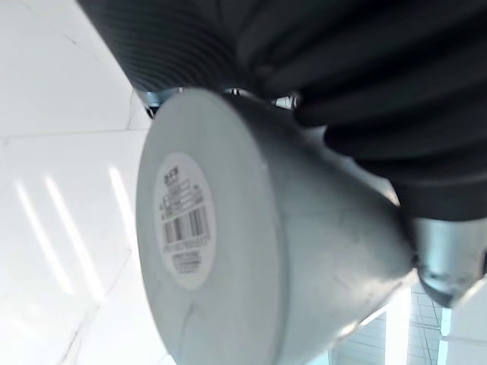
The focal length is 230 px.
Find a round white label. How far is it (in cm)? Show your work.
Position in the image: (183, 204)
Edge pixels: (178, 152), (191, 288)
Size in the image = sqrt((191 - 178)**2 + (288 - 152)**2) = 137 px
Physical size ~ 4.4 cm
Distance = focal length * physical size / size in the image = 230 * 4.4 / 137 = 7.4 cm
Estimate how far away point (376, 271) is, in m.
0.064
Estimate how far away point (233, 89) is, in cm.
7.9
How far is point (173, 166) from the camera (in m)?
0.077
